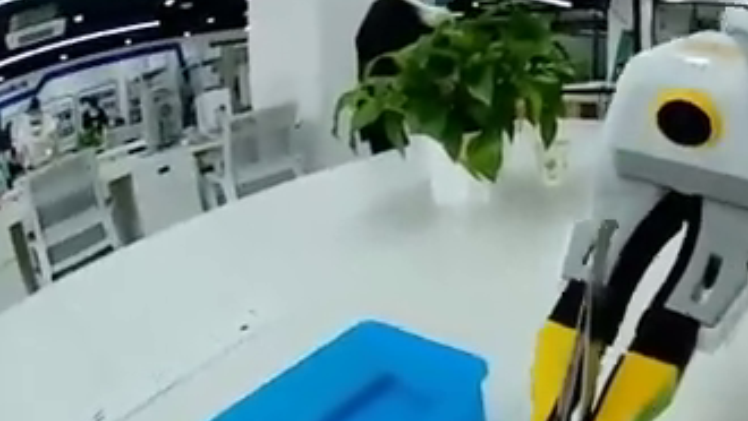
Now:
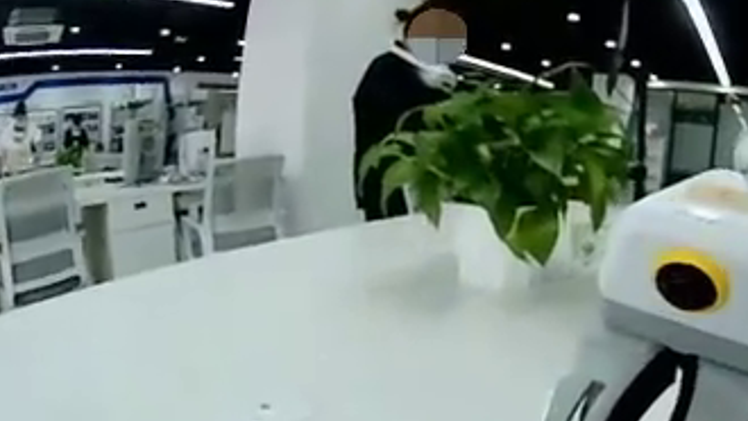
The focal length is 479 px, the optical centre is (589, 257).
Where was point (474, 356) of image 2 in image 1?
[420, 261]
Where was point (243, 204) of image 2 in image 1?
[265, 153]
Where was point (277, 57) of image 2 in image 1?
[283, 10]
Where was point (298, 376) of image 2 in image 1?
[280, 289]
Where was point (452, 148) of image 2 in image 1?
[410, 87]
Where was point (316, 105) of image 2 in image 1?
[326, 48]
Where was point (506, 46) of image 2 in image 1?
out of view
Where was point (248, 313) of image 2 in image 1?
[250, 247]
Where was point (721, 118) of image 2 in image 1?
hidden
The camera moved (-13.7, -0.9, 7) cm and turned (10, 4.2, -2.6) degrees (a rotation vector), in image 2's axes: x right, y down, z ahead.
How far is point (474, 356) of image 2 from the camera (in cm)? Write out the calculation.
Same point in image 1: (420, 261)
Lens distortion: too large to triangulate
Depth by eye ≈ 48.1 cm
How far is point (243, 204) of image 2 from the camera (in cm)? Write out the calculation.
Same point in image 1: (265, 153)
Lens distortion: too large to triangulate
Depth by eye ≈ 205.7 cm
